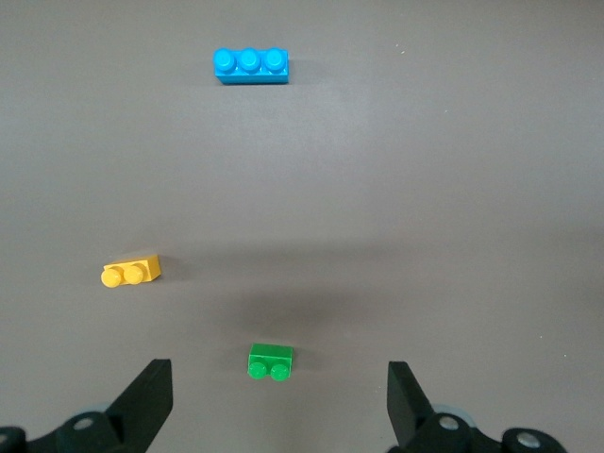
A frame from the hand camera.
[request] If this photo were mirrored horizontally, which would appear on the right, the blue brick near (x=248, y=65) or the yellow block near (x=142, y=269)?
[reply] The yellow block.
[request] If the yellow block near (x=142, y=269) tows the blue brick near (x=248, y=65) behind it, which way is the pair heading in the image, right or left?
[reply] Left.
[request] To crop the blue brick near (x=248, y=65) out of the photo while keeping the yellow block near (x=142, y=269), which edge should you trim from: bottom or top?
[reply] Top.
